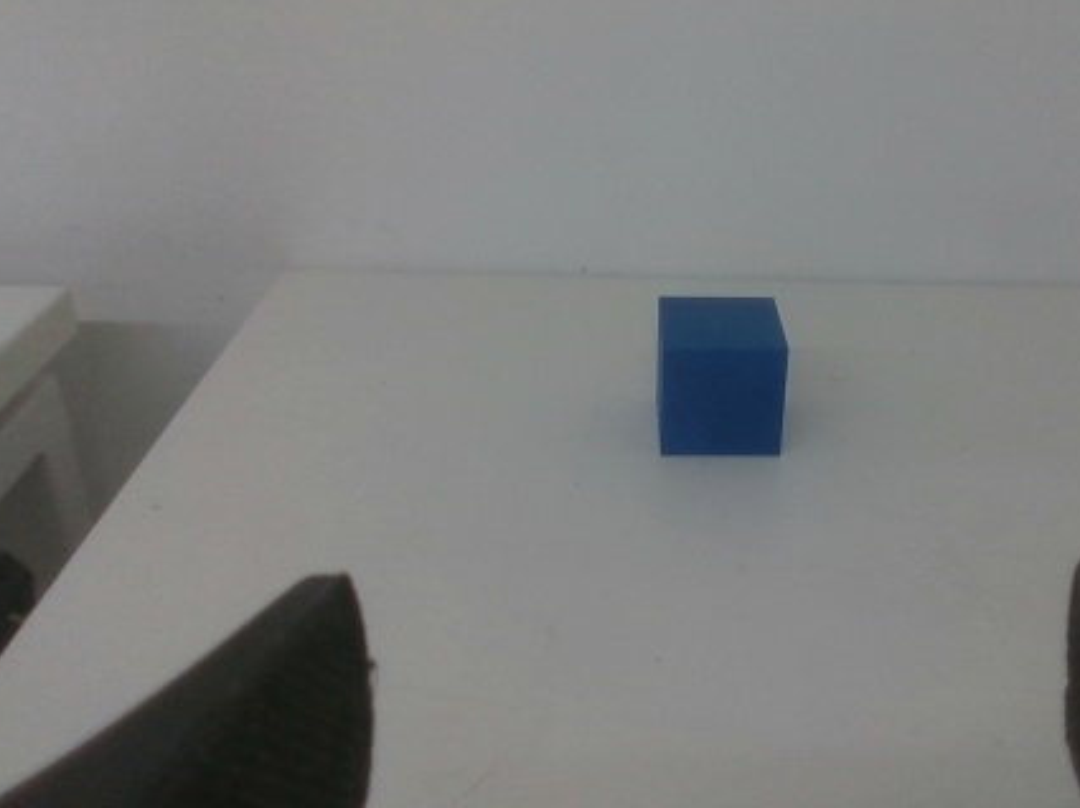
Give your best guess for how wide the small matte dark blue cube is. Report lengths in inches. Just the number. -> 2.0
